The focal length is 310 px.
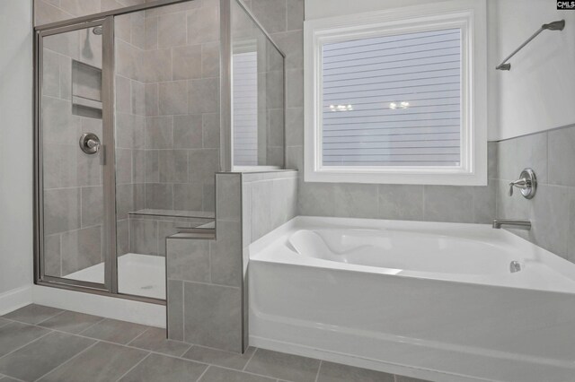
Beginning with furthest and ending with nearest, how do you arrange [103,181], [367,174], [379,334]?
[367,174] → [103,181] → [379,334]

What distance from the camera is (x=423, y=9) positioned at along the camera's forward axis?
2223 mm

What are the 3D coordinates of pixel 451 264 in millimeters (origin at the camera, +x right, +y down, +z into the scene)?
(1096, 495, 2072)

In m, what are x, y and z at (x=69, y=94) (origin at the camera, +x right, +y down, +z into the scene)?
(-1.50, -0.66, 2.13)

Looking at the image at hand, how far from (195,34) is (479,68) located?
75.8 inches

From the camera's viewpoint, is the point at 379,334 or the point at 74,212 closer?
the point at 379,334

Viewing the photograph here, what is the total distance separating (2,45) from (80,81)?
543 mm

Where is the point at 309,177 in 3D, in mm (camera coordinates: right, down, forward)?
(181, -115, 2553)

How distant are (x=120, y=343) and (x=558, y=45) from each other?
257cm

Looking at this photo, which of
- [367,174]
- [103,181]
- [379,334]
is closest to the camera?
[379,334]

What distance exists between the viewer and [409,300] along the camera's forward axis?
1.40 metres

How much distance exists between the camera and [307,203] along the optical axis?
2.58 metres

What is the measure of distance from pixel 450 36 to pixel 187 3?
184 cm

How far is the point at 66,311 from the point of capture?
2080 millimetres

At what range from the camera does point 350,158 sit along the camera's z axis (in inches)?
100.0

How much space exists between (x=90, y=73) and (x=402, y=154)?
7.47ft

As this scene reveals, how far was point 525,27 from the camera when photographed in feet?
5.44

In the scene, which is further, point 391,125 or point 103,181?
point 391,125

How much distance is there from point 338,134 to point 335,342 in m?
1.61

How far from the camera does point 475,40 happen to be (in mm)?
2129

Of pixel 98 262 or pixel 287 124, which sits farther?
pixel 287 124

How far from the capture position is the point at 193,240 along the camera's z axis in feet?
5.51

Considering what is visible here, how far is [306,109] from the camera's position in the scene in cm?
251
